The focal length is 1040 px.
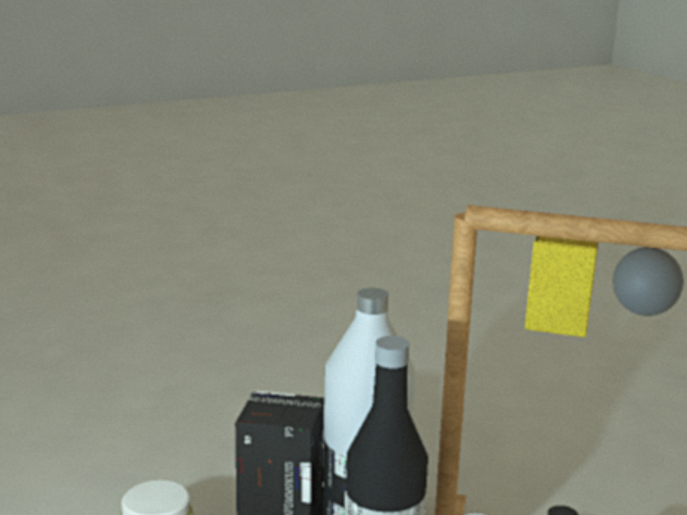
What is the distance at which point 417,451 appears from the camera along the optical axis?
36.72 inches

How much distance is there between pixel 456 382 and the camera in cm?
105.9

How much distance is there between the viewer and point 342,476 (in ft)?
3.35

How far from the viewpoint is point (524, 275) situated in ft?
6.24

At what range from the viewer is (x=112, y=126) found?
2.87 meters

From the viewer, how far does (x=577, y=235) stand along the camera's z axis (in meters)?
0.98

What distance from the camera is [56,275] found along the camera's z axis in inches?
72.75

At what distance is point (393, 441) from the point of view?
921mm

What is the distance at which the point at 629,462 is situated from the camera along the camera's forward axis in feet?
4.27

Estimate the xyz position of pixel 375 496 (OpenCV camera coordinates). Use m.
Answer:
(0.029, 0.214, 0.927)
